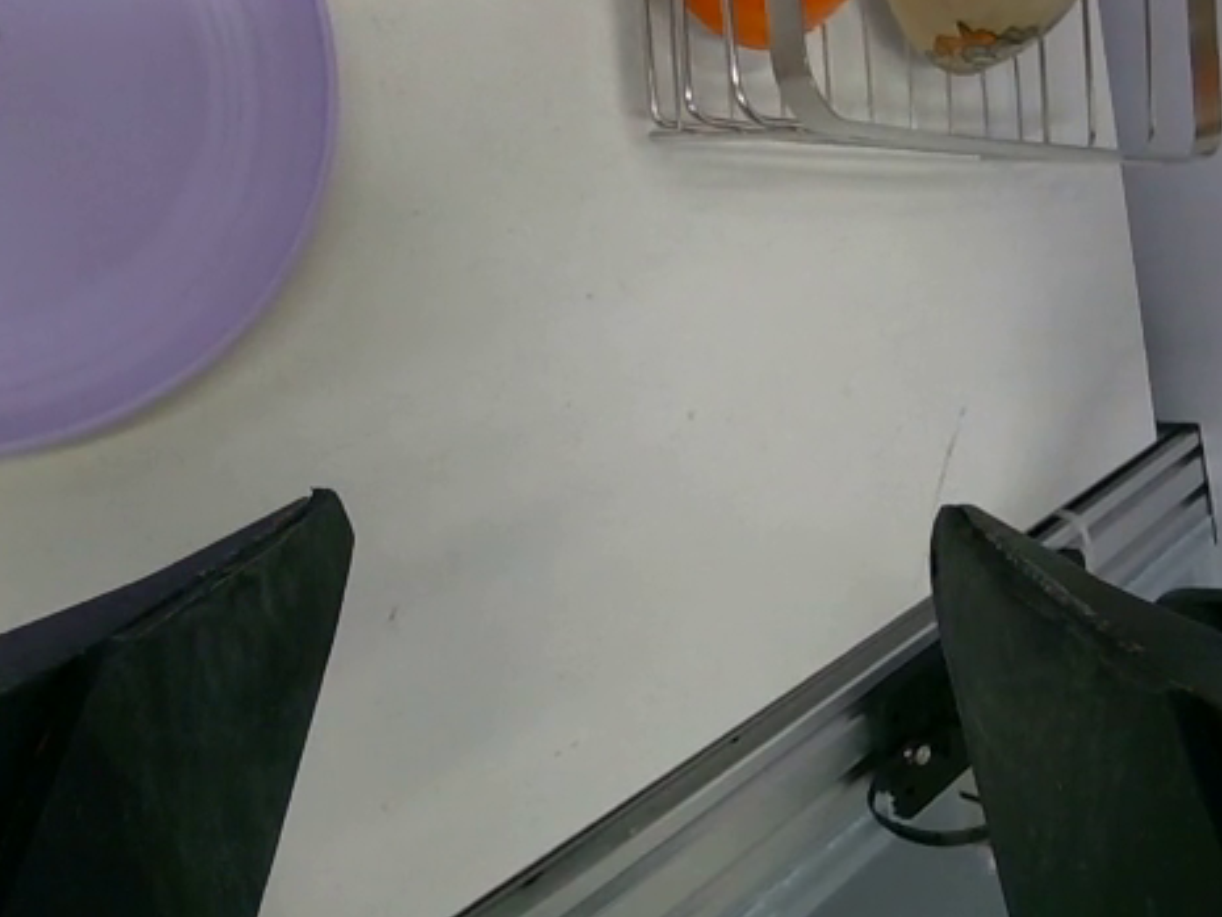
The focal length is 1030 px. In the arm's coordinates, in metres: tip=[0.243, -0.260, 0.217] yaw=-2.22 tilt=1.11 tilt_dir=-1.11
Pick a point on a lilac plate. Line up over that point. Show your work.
Lilac plate: at (88, 69)
Where the gripper would land: (198, 479)
Offset right in the image ≈ -0.037 m
Offset up in the image ≈ 0.110 m
Image right, in the arm's axes = (cos(yaw), sin(yaw)) = (cos(-2.22), sin(-2.22)) = (-0.605, -0.797)
Image up, in the arm's axes = (-sin(yaw), cos(yaw)) = (0.797, -0.605)
Move = offset right × image right + offset up × image up = -0.037 × (-0.605, -0.797) + 0.110 × (0.797, -0.605) = (0.110, -0.037) m
Goal = tip + move = (0.243, -0.260) + (0.110, -0.037) = (0.353, -0.297) m
Distance to move = √(0.110² + (-0.037)²) = 0.116 m
Lined up already (within 0.02 m)? 0.116 ≥ 0.02, so no
